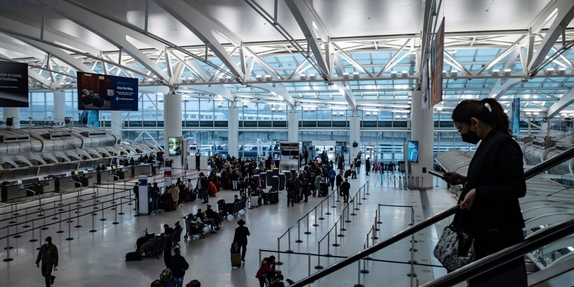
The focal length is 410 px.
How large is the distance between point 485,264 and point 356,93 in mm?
38096

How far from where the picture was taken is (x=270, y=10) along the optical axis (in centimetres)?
1590

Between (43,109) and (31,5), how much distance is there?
37.8 metres

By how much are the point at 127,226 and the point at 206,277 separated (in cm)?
604

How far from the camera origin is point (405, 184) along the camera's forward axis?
24.1 meters

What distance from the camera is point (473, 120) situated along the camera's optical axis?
207 cm

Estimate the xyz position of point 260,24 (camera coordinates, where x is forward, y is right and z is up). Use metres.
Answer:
(17.88, -1.14, 5.20)

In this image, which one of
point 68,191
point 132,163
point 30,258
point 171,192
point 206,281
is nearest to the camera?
point 206,281

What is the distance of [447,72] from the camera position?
95.3 ft

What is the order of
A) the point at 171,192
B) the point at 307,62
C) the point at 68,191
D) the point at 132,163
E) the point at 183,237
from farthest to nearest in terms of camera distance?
the point at 132,163 → the point at 307,62 → the point at 68,191 → the point at 171,192 → the point at 183,237

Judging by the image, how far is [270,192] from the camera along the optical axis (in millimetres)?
18922

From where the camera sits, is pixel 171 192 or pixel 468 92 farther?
pixel 468 92

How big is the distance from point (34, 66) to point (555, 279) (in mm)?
25435

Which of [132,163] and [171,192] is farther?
[132,163]

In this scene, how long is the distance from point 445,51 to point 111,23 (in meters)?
16.4

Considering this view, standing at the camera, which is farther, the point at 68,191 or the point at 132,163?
the point at 132,163

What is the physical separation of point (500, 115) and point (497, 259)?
2.76 ft

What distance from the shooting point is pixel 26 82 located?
1579cm

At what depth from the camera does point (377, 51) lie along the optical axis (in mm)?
22688

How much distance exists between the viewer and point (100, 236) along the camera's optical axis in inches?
512

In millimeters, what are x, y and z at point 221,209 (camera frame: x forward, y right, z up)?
(14844, -2380, -2380)

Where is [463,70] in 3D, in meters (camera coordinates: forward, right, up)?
(21.70, 9.33, 3.86)

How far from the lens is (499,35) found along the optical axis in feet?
63.0
